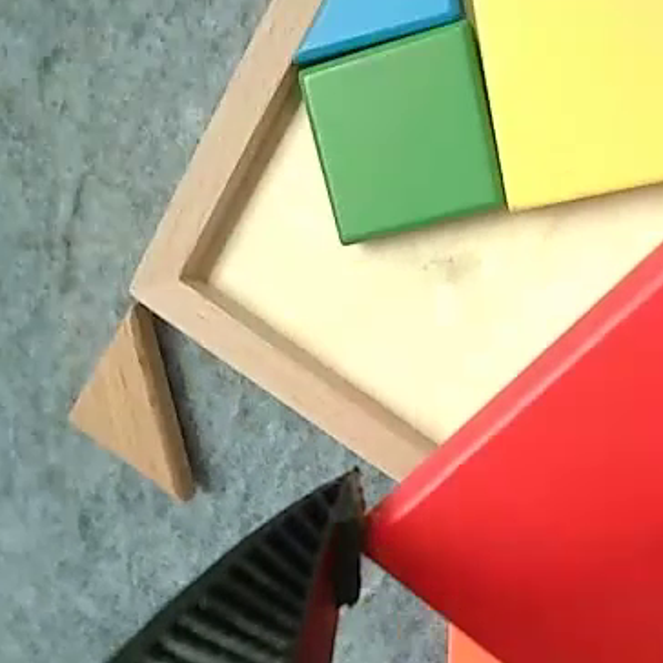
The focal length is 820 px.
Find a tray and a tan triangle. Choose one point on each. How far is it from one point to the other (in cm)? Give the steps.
Tray: pixel (275, 376), depth ≈ 18.3 cm
Tan triangle: pixel (141, 405), depth ≈ 19.2 cm
Difference across the image ≈ 3.4 cm
Depth difference = 19.2 - 18.3 = 0.9 cm
Total distance = sqrt(difference across the image^2 + depth difference^2) = sqrt(3.4^2 + 0.9^2) = 3.5 cm
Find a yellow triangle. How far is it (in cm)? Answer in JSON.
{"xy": [631, 77], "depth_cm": 15.0}
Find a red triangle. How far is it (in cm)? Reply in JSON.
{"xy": [594, 523], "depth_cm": 11.9}
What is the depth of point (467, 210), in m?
0.16
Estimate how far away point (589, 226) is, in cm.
16.6
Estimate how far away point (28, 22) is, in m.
0.18
